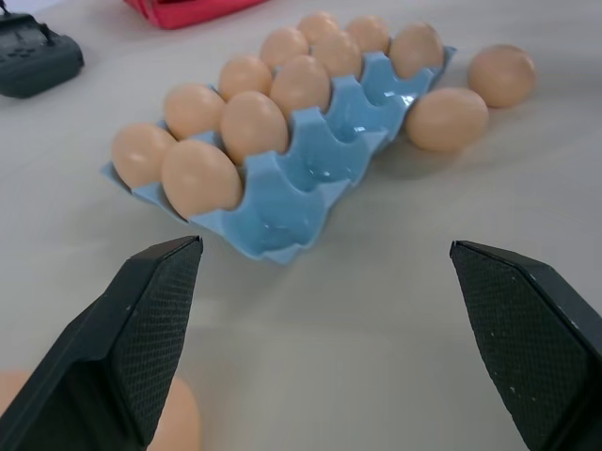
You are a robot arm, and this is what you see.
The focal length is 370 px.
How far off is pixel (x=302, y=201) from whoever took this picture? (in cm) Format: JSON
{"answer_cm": 19.9}
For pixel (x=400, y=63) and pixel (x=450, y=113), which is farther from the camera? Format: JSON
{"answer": "pixel (x=400, y=63)"}
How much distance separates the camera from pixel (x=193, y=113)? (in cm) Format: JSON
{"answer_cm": 22.0}
